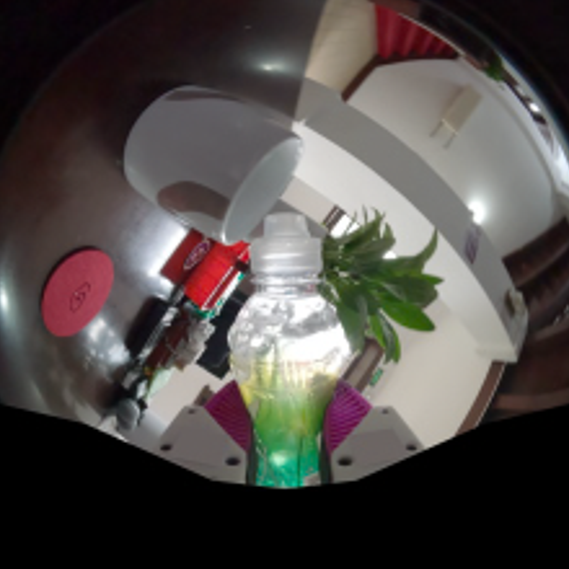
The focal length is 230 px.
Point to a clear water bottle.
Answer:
(288, 345)

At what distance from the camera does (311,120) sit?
921mm

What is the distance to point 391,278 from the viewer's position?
0.45m

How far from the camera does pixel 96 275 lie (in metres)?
0.14

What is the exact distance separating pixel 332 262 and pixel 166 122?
47.4 centimetres

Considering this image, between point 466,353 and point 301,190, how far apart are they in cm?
332.1

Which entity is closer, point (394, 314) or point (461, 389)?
point (394, 314)

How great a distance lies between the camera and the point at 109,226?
0.13m

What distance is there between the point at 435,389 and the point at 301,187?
11.333 feet

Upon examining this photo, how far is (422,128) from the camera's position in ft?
5.67

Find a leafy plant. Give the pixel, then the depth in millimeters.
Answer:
(378, 275), 469 millimeters

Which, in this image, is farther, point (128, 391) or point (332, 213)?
point (332, 213)

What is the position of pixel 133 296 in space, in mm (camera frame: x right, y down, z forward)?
(-181, 14, 226)

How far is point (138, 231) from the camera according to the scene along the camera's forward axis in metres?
0.17

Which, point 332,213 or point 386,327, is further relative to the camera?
point 332,213

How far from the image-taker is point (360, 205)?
1.20 m

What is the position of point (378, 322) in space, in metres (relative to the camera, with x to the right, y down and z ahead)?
(0.234, 0.093, 0.522)

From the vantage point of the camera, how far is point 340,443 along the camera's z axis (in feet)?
0.23

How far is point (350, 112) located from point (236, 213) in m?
1.31
